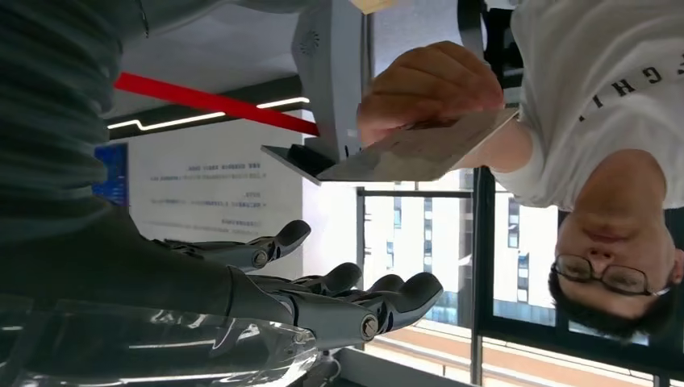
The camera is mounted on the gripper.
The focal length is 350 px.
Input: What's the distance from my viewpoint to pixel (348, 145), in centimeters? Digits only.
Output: 131.8
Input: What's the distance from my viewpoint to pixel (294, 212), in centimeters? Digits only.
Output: 331.8
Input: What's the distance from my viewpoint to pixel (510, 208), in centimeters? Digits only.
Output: 338.5
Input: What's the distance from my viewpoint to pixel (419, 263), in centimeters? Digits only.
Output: 395.1
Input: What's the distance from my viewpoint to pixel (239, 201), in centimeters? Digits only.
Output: 369.8
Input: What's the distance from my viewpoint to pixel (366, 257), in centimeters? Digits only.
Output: 428.5
